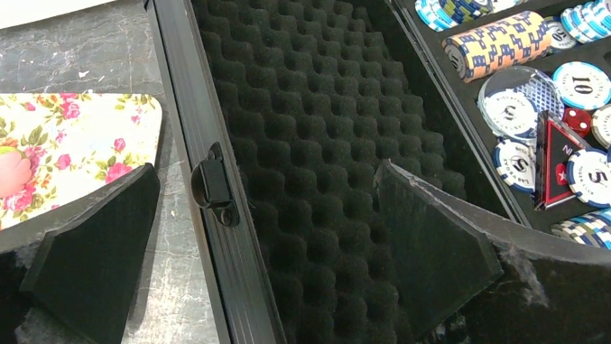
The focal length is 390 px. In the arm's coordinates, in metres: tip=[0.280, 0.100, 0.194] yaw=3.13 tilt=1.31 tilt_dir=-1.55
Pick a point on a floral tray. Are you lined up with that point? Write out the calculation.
Floral tray: pixel (82, 136)
Going straight down, the gripper lands at: (274, 195)
Error right in the picture ≈ -0.196 m
Error up in the picture ≈ 0.099 m
Picture right, in the arm's axes = (cos(yaw), sin(yaw)) = (cos(3.13), sin(3.13)) = (-1.000, 0.012)
Picture up, in the arm's axes = (-sin(yaw), cos(yaw)) = (-0.012, -1.000)
Move = error right · picture right + error up · picture up = -0.196 · (-1.000, 0.012) + 0.099 · (-0.012, -1.000) = (0.195, -0.101) m
New position = tip + move = (0.280, 0.100) + (0.195, -0.101) = (0.475, -0.001) m
Distance to move = √(0.195² + (-0.101)²) = 0.220 m
Lined up (within 0.02 m)? 0.220 ≥ 0.02, so no
